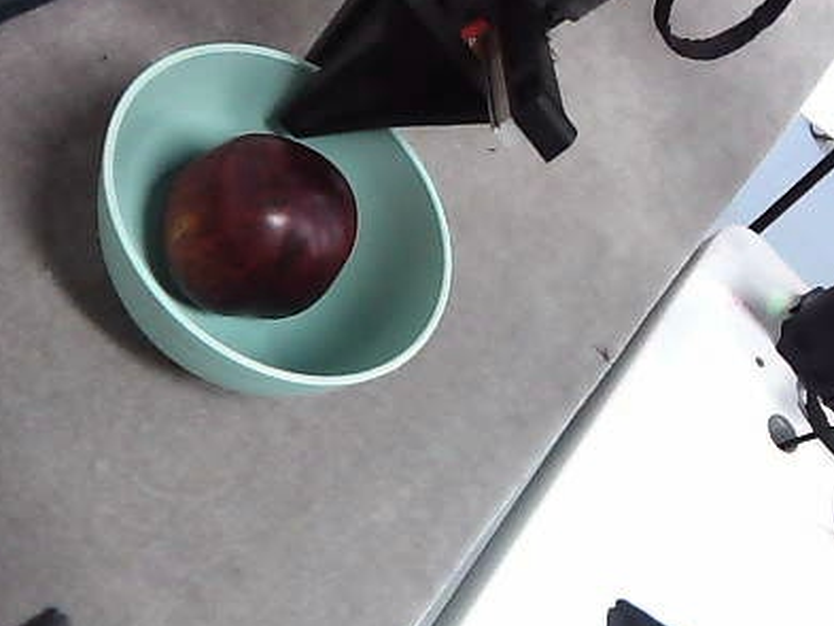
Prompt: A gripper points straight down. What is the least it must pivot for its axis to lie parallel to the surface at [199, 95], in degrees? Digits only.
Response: 16

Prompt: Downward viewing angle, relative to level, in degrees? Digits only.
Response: 47

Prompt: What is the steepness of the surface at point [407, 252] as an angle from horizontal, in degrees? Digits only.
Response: 66

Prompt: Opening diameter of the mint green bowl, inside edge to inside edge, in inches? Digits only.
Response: 4.5

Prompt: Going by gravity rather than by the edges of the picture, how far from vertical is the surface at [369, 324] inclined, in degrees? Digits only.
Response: 30

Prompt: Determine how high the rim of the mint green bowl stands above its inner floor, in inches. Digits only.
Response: 2.0

